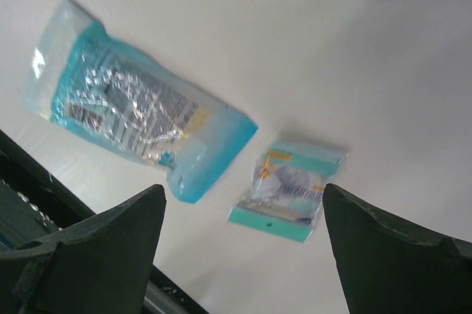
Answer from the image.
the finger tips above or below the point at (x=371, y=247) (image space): above
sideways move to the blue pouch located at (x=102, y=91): 10.8 centimeters left
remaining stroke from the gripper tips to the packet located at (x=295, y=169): 5.6 centimeters
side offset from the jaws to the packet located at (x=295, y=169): 4.2 centimeters right
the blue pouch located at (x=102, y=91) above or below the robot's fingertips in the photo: above
